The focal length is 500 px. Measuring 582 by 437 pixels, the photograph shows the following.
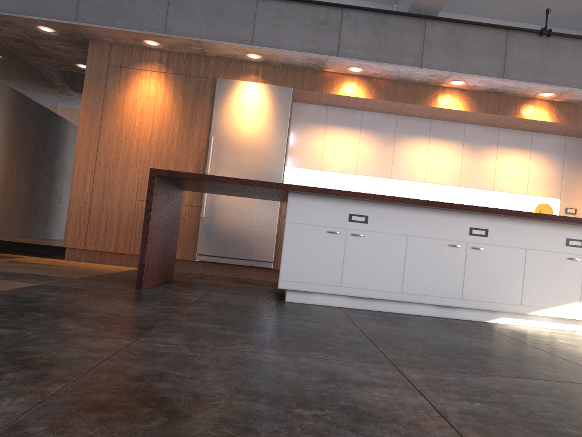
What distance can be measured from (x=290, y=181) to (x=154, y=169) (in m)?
3.23

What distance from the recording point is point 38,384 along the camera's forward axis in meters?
1.41

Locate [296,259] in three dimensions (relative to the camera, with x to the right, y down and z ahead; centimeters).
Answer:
(-13, 25, 417)

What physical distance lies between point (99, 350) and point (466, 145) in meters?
6.16

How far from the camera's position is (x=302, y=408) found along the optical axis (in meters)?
1.44

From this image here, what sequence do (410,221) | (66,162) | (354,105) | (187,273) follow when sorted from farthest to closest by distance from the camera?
1. (66,162)
2. (354,105)
3. (187,273)
4. (410,221)

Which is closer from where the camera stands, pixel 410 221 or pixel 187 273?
pixel 410 221

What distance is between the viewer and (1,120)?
254 inches

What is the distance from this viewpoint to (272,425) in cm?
129

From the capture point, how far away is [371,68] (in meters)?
6.11

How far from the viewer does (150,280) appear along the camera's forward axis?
4.21 meters

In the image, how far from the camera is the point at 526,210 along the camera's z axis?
23.9ft

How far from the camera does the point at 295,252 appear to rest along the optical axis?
4169mm

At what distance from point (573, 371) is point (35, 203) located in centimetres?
753

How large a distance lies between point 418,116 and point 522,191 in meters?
1.81

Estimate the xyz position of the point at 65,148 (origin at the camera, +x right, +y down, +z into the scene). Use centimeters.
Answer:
(-410, -135, 836)

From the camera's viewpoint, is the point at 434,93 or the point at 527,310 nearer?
the point at 527,310

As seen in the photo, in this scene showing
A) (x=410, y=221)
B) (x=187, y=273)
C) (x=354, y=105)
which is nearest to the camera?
(x=410, y=221)

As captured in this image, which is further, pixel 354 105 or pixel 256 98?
pixel 354 105

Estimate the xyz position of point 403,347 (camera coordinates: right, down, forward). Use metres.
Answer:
(0.47, 0.61, 2.62)

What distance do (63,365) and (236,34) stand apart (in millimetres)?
4990

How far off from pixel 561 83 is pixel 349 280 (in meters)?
3.93

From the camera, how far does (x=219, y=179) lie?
4033mm
